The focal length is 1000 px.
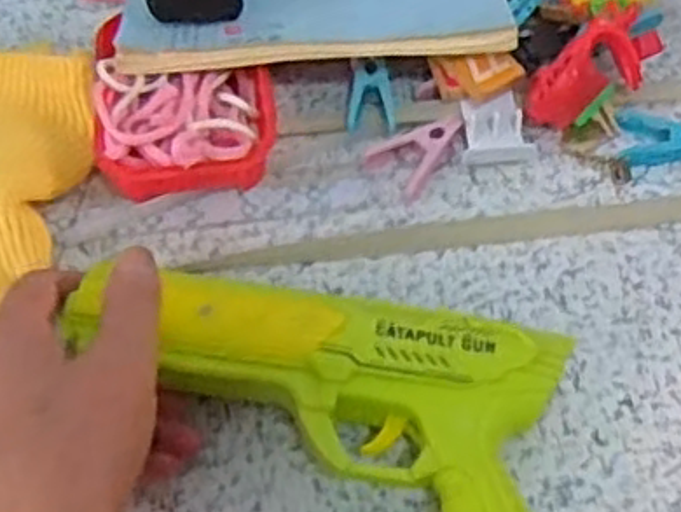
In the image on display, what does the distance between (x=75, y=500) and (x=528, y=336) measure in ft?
0.61

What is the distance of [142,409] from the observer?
365mm

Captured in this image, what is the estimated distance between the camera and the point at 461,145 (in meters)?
0.50

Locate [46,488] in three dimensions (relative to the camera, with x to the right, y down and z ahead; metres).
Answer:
(-0.093, 0.073, 0.335)

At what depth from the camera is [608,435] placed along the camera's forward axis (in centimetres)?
42.4

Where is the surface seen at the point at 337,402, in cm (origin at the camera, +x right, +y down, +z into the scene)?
(-0.1, 5.8, 40.3)

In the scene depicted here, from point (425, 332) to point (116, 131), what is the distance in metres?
0.18

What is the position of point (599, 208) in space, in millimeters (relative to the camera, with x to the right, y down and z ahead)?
(128, -23, 485)

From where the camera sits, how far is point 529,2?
537 mm

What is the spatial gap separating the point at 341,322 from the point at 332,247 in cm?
7.4

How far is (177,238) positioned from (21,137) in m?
0.09

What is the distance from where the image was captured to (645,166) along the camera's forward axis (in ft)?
1.62

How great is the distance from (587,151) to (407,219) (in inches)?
3.98

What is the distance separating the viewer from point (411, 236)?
1.577 ft

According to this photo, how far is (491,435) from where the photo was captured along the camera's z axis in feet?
1.28

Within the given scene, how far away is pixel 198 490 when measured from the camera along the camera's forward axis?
421mm

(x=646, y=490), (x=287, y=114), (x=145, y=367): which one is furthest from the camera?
(x=287, y=114)

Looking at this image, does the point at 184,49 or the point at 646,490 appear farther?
the point at 184,49

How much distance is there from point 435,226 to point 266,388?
0.12 metres

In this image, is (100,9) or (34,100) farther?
(100,9)

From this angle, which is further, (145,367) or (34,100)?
(34,100)

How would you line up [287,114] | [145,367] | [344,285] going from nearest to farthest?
[145,367]
[344,285]
[287,114]

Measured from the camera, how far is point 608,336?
17.62 inches
